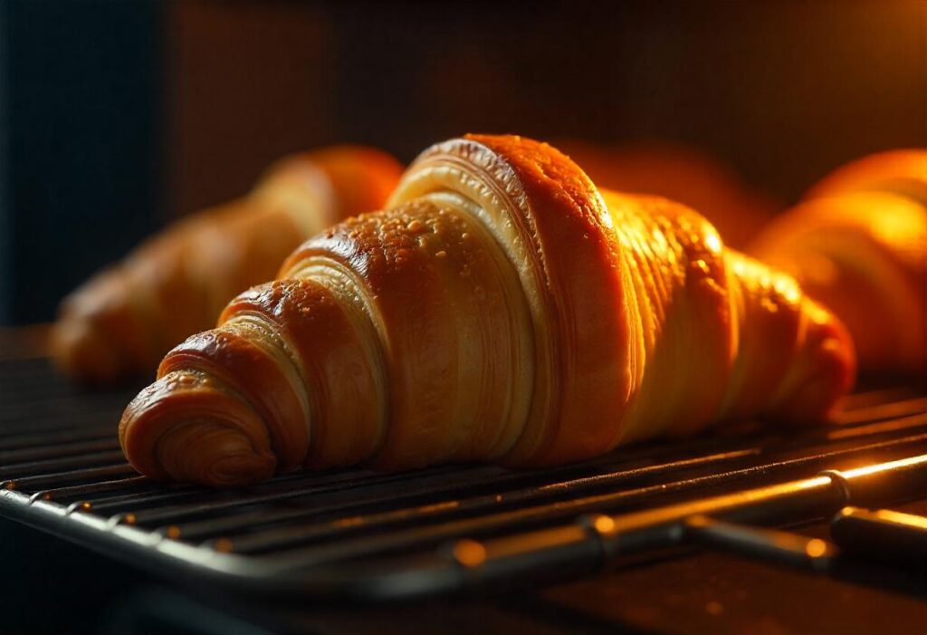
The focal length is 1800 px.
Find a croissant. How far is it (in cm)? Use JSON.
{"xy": [486, 331], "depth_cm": 30.3}
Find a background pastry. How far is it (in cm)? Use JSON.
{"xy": [209, 263], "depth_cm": 46.5}
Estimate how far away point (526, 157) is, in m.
0.312
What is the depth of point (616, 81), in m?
0.635
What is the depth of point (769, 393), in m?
0.348
